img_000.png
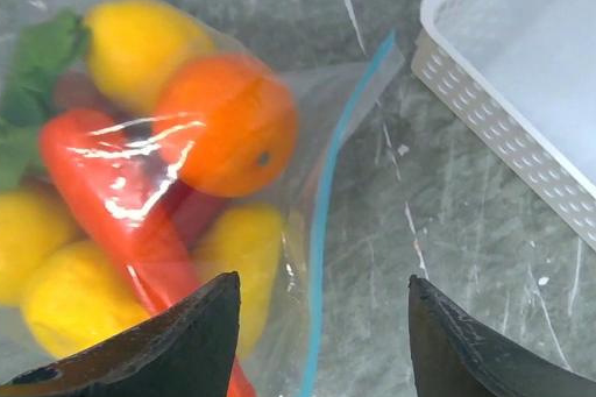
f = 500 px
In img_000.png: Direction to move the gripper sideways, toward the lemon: left.
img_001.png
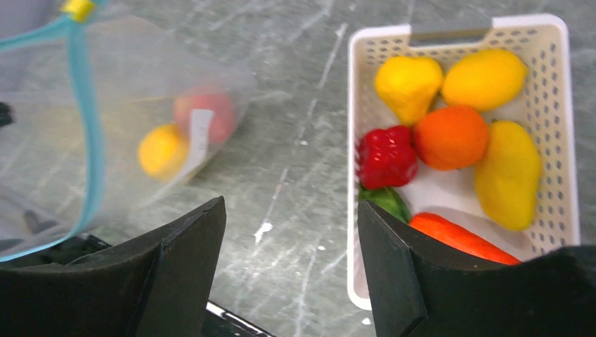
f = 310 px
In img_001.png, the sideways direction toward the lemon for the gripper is right.
